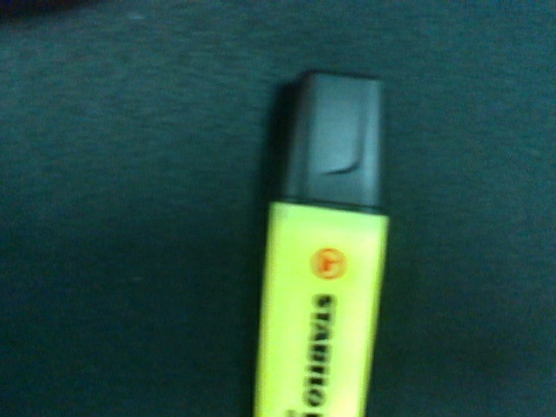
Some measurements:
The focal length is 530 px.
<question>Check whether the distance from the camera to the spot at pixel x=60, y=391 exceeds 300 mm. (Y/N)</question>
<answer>N</answer>
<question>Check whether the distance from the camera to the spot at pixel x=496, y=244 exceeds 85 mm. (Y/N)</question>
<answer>Y</answer>
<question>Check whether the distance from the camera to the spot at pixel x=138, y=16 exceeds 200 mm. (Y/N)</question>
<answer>N</answer>
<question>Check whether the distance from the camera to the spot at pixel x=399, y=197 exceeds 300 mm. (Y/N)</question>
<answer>N</answer>
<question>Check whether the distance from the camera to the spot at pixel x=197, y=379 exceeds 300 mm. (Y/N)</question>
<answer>N</answer>
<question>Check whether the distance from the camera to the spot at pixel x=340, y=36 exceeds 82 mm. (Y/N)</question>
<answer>Y</answer>
